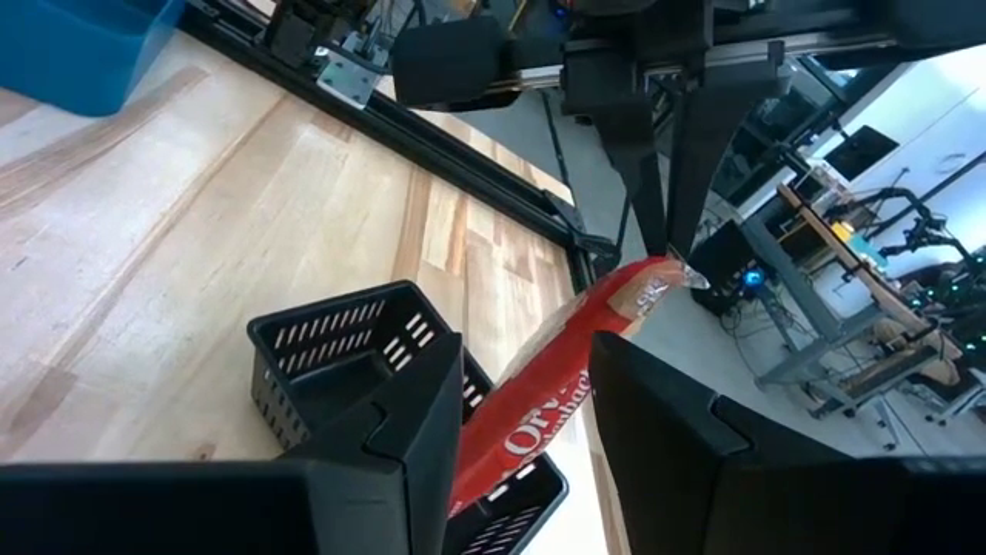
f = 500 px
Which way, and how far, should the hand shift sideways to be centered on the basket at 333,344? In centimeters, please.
10 cm left

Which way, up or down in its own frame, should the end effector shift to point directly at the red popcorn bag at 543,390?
down

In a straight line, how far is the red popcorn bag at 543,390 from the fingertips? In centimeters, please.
~7 cm

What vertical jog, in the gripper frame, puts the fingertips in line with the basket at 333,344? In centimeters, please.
8 cm down

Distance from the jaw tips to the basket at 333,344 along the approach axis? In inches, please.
~6 in

